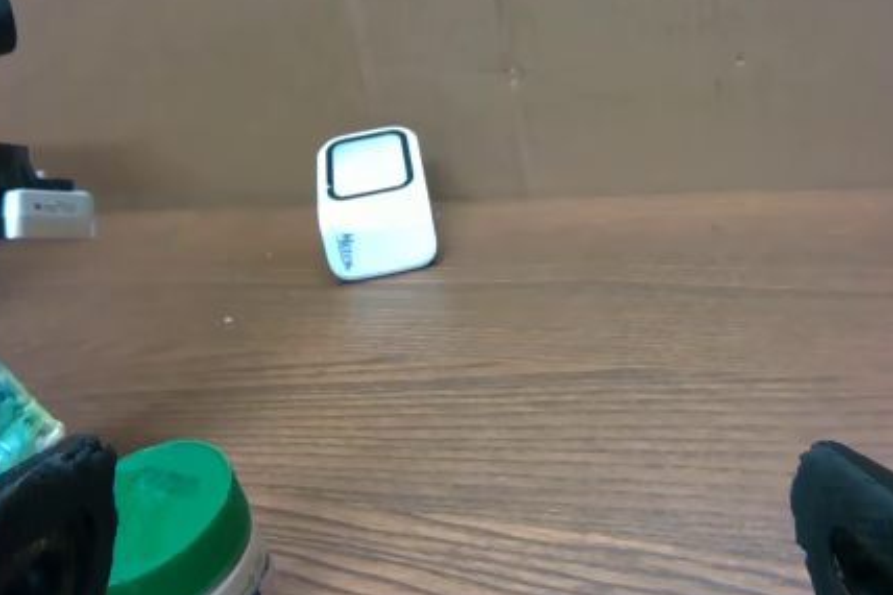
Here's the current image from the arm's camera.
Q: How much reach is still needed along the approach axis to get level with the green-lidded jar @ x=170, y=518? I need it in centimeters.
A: About 10.0cm.
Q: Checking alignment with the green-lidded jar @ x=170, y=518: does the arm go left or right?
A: Left.
